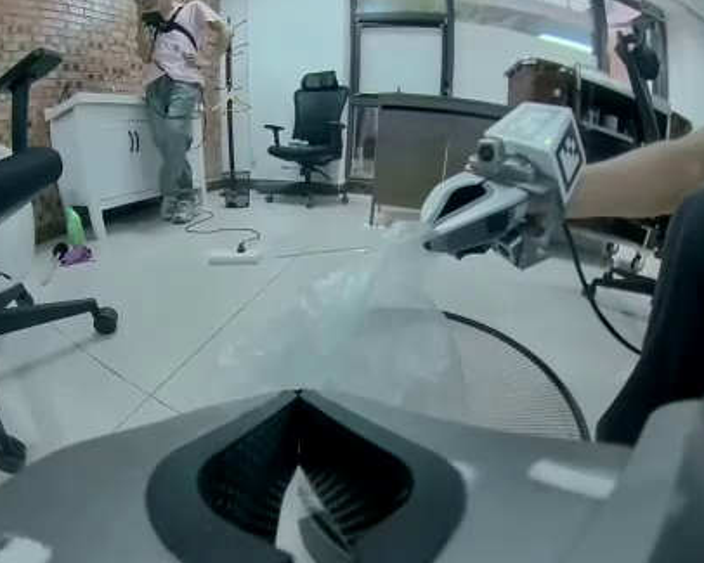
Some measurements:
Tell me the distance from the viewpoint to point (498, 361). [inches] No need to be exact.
24in
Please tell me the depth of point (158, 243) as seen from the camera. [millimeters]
1040mm
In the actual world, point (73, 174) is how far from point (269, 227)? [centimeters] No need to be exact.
120cm
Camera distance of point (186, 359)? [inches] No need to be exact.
19in
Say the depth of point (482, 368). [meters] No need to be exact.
0.59m
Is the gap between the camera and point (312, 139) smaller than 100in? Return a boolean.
True
